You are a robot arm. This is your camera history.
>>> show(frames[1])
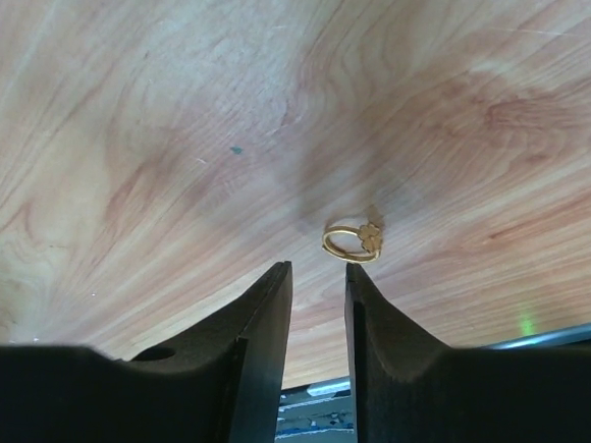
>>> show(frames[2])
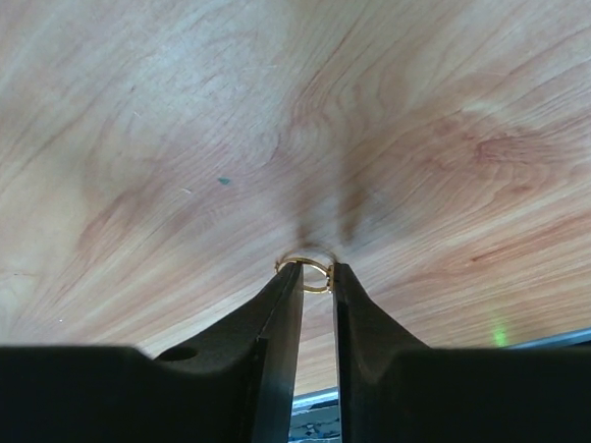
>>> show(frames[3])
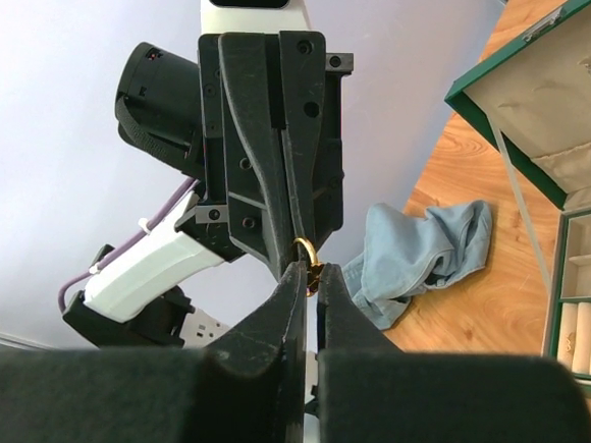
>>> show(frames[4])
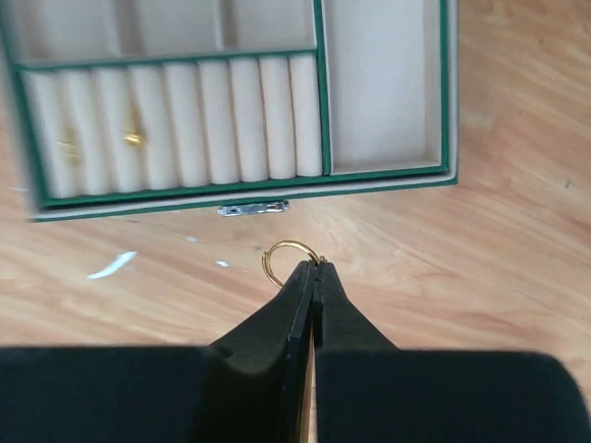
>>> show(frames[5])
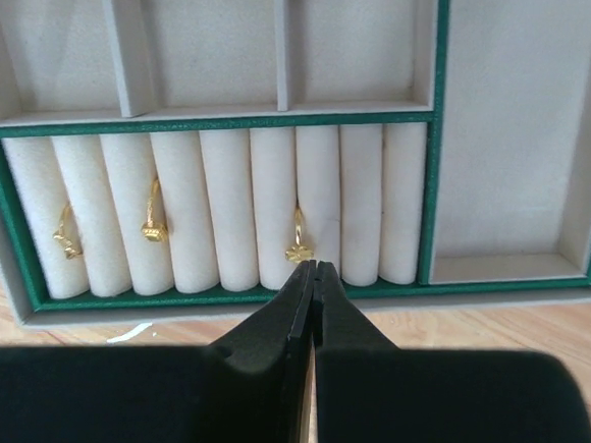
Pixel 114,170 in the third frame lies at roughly 802 millimeters from the camera.
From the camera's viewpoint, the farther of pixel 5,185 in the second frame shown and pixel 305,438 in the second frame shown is pixel 305,438 in the second frame shown.
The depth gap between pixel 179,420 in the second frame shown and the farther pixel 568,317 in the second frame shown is 125 millimeters.
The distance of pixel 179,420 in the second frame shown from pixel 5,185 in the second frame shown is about 133 millimeters.
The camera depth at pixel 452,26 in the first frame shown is 92 millimeters.
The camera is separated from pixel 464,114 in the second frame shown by 103 millimeters.
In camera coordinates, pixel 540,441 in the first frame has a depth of 28 millimeters.
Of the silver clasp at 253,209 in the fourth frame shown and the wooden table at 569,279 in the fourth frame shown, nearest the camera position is the silver clasp.
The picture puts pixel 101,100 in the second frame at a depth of 114 millimeters.
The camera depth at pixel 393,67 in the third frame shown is 840 millimeters.
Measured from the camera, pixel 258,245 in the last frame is 165 millimeters away.
